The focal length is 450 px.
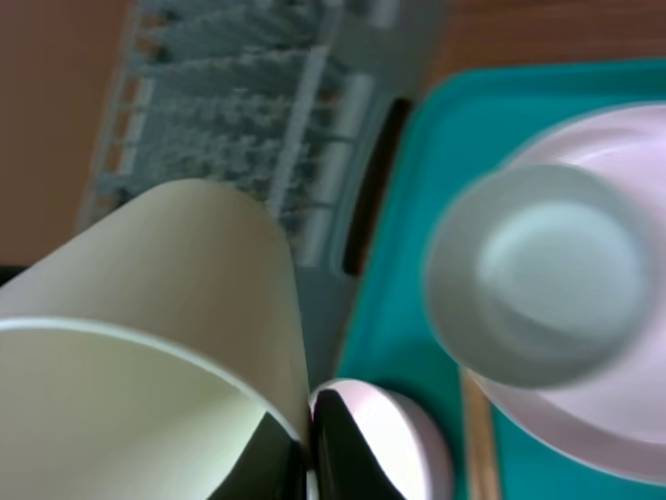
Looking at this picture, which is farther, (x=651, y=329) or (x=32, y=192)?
(x=32, y=192)

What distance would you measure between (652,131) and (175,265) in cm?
26.8

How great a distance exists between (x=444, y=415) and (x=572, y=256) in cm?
13.5

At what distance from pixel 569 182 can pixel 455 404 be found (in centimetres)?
16.0

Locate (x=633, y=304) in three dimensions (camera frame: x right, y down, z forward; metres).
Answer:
(0.159, 0.029, 0.246)

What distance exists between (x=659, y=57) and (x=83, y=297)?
1.039 ft

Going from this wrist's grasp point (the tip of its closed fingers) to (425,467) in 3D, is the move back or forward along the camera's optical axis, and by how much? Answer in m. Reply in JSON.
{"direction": "forward", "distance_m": 0.177}

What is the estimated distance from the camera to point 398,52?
0.346 meters

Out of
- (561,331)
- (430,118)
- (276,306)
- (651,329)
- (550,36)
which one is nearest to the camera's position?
(276,306)

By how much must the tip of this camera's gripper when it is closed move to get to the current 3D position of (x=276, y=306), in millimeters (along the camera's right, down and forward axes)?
(-6, -23, 0)

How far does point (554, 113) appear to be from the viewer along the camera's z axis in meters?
0.296

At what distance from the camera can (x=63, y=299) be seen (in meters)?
0.066

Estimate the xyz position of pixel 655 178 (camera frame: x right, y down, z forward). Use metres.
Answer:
(0.172, -0.038, 0.249)

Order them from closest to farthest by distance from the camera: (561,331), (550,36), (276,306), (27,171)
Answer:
1. (276,306)
2. (561,331)
3. (550,36)
4. (27,171)

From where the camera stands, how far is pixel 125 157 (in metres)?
0.699

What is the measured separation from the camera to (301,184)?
1.107 ft

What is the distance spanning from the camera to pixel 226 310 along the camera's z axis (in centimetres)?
7.8

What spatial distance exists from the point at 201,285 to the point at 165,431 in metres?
0.060

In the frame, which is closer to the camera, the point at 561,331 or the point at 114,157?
the point at 561,331

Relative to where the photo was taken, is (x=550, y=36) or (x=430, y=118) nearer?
(x=550, y=36)

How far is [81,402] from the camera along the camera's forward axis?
4.38 inches

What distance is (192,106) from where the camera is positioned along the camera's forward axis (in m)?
0.622

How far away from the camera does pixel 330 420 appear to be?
0.077 meters

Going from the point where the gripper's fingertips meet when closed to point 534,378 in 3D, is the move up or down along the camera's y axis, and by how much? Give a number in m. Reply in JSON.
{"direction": "down", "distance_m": 0.035}

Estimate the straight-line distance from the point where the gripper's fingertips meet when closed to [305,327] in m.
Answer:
0.279

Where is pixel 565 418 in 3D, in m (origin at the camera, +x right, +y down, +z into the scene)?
(0.129, 0.094, 0.257)

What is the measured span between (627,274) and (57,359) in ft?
0.880
